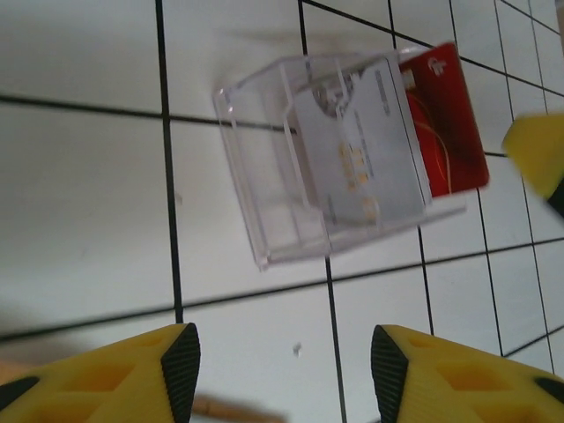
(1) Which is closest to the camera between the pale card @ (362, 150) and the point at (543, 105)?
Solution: I'd say the pale card @ (362, 150).
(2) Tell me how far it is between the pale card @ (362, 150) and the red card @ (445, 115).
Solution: My estimate is 5.5 centimetres.
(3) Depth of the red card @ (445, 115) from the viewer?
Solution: 20.2 centimetres.
